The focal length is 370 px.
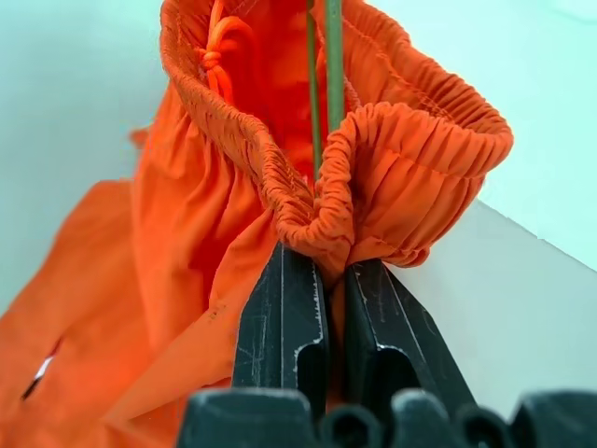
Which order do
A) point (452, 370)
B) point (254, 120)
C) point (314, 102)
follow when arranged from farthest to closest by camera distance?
point (314, 102) > point (254, 120) > point (452, 370)

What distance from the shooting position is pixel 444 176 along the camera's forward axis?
0.066m

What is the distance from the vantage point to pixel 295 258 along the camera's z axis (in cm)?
7.0

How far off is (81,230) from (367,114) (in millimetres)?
229

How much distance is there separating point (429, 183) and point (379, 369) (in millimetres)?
34

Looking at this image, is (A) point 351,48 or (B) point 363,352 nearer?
(B) point 363,352

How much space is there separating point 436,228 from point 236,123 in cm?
5.7

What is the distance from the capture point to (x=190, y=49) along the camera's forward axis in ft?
0.484

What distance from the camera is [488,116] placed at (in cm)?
7.7

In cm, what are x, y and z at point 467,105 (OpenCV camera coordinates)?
(3.9, -2.7, 8.2)

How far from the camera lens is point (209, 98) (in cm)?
10.7

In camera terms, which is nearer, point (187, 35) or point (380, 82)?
point (380, 82)

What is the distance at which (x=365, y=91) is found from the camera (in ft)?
0.371

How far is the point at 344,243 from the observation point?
0.226 feet

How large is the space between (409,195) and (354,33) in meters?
0.075

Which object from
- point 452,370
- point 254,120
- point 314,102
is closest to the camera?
point 452,370

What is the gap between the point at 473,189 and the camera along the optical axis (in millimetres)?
69

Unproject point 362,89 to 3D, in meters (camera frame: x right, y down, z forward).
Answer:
(0.022, -0.042, 0.114)

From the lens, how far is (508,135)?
0.068m

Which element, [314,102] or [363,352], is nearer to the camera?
[363,352]

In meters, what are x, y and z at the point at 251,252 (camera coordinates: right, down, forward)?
(-0.013, 0.009, 0.119)

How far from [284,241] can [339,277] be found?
0.044 feet
